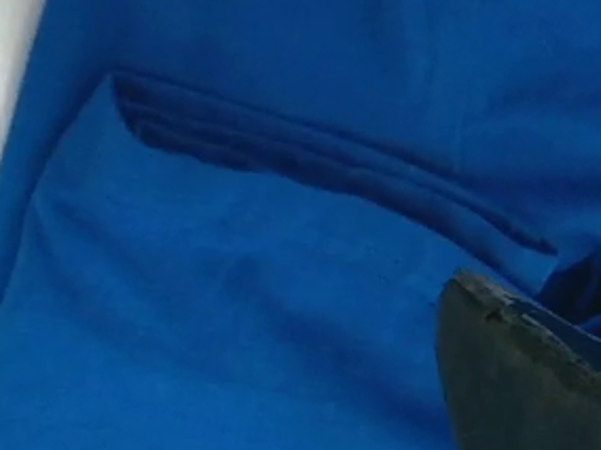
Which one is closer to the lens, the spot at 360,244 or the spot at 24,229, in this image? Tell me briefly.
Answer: The spot at 24,229, by the look of it.
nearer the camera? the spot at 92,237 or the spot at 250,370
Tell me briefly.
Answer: Pretty sure it's the spot at 92,237.
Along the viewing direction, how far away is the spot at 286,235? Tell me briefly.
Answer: The depth is 0.225 m.
